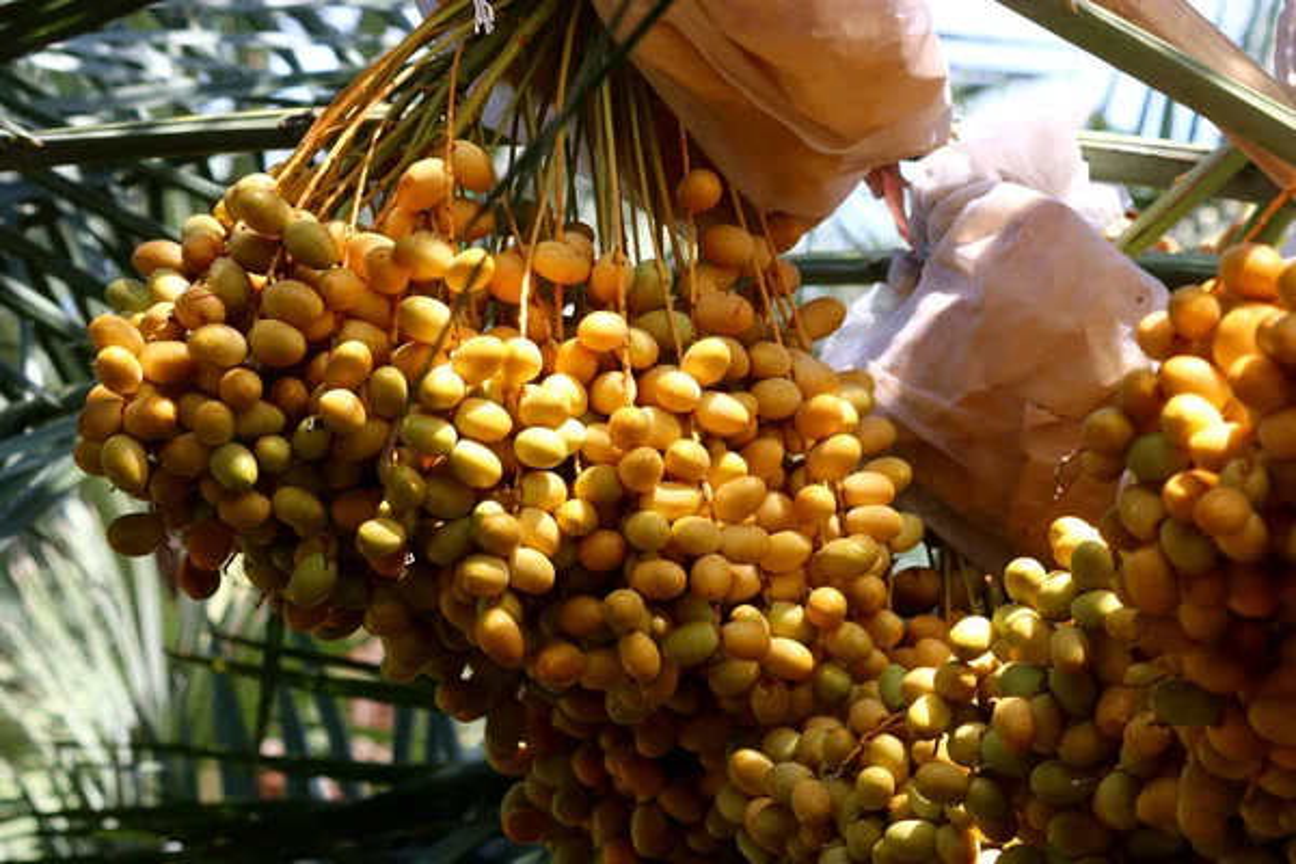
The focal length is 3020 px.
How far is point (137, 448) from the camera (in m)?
1.789
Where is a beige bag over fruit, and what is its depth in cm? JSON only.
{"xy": [1001, 335], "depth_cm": 196.9}
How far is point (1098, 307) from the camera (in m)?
1.942
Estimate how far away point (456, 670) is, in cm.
190.1
